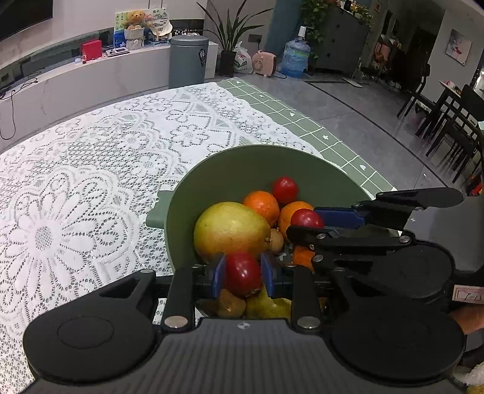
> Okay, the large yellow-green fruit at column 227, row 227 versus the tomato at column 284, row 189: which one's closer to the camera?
the large yellow-green fruit
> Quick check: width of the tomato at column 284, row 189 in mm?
around 27 mm
